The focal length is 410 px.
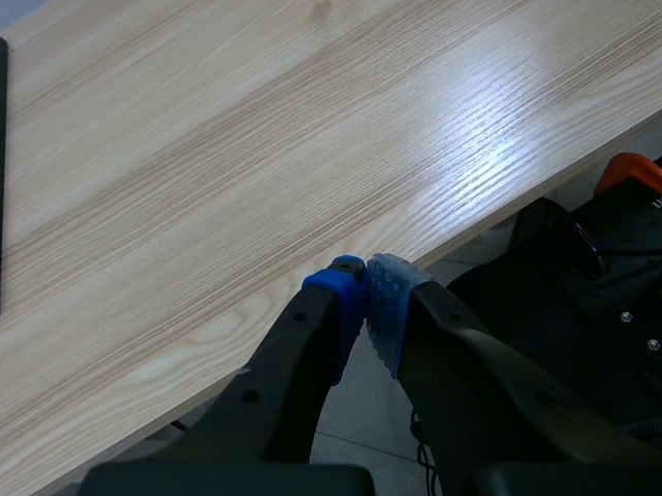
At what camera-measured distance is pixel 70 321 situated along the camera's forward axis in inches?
11.03

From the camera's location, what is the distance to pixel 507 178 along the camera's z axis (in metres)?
0.23

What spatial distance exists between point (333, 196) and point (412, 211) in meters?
0.05

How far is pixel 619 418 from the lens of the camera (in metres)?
0.34

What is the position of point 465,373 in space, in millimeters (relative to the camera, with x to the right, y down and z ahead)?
(26, 24, 78)

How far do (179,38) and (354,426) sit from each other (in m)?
0.80

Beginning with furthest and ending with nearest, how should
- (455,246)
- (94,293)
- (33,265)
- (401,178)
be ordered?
(33,265), (94,293), (401,178), (455,246)

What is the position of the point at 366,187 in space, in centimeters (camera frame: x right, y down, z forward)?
(2.2, -3.8, 25.5)

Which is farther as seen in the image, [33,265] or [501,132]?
[33,265]

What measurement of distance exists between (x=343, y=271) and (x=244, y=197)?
185 mm

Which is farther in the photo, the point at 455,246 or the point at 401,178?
the point at 401,178

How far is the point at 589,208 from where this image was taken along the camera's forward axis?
0.43 m

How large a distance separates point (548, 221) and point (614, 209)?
0.06m

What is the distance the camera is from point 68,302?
28.9 centimetres

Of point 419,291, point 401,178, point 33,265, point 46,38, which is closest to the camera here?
point 419,291

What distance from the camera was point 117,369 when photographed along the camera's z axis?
0.25 metres

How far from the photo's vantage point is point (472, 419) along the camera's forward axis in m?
0.07

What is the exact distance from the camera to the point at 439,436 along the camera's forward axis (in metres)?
0.09

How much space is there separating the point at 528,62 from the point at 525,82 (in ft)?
0.06

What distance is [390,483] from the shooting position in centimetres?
82.5

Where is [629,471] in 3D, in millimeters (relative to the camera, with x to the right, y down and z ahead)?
(33, 25, 44)
